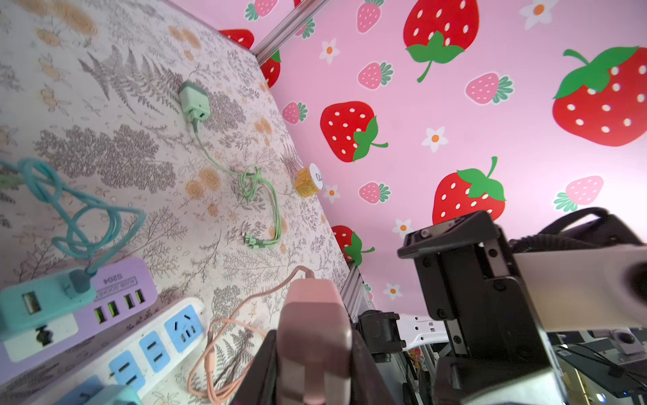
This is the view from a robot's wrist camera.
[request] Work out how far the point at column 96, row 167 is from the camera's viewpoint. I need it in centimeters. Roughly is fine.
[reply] 25
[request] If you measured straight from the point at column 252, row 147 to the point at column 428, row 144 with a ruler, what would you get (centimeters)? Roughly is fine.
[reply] 48
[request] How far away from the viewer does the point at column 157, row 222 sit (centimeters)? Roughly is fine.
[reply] 29
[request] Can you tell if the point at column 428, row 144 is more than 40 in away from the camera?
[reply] no
